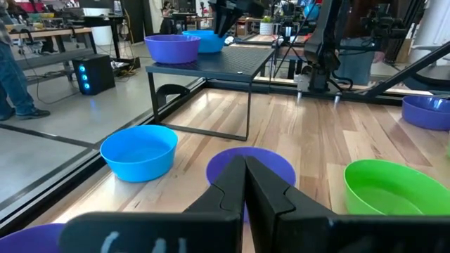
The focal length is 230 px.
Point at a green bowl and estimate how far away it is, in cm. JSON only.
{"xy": [389, 190], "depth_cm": 31.7}
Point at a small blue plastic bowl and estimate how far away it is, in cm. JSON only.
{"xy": [138, 150], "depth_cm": 40.4}
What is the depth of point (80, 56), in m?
2.70
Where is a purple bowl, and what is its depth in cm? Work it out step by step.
Position in the image: (172, 48)
Edges: (148, 49), (197, 49)
Size in pixels = 197 - 148 = 49 px
Actual size ~ 9.9 cm
Depth = focal length * actual size / size in pixels = 230 * 9.9 / 49 = 46.5 cm
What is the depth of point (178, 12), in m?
3.65
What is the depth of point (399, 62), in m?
3.52
